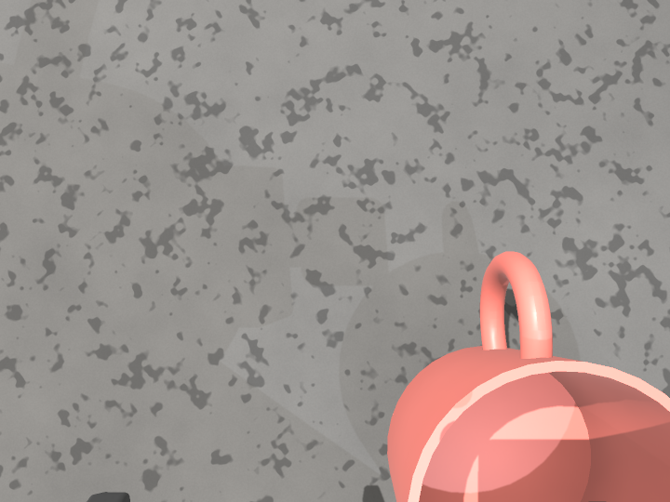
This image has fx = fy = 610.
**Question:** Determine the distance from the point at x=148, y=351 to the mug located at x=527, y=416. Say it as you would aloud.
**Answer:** Seventeen centimetres.

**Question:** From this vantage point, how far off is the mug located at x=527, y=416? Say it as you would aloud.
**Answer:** Twenty-seven centimetres.

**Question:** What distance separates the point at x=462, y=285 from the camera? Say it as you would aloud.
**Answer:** Twenty-eight centimetres.

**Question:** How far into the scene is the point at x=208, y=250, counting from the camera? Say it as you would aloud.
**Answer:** Twenty-nine centimetres.

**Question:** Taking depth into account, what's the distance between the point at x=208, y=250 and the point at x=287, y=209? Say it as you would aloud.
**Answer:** Four centimetres.

